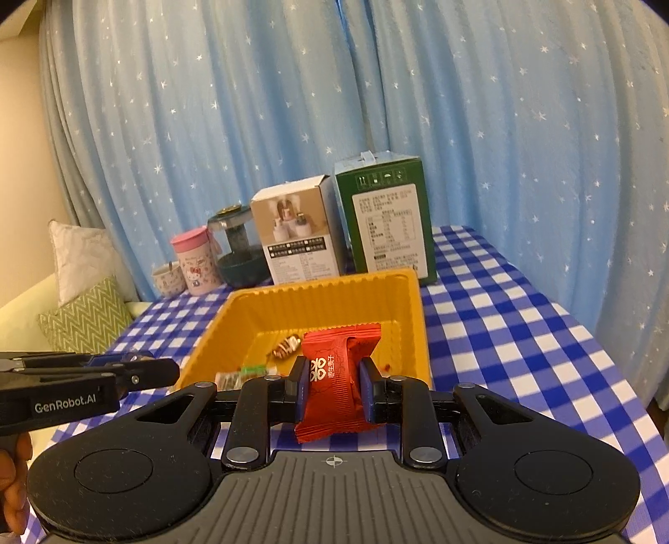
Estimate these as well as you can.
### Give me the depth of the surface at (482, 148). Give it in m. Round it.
0.63 metres

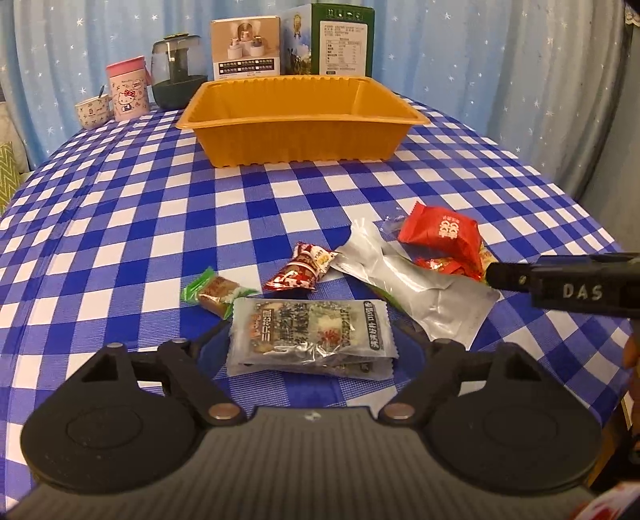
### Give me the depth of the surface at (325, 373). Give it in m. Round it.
0.14 metres

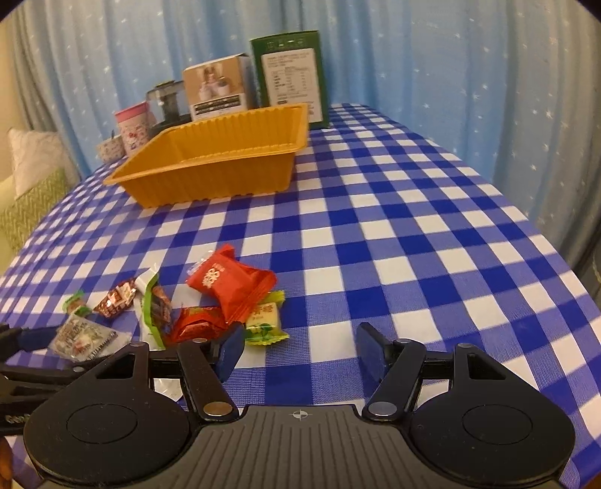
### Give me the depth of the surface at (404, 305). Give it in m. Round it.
0.18 metres

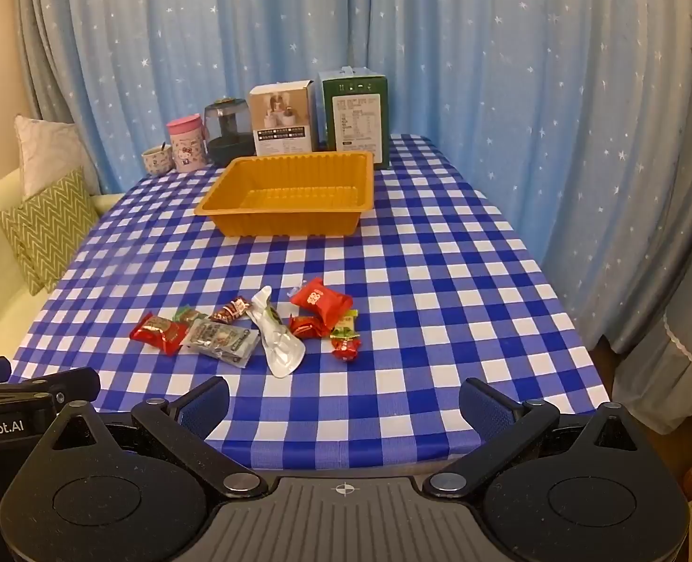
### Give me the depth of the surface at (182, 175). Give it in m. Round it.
0.80 metres

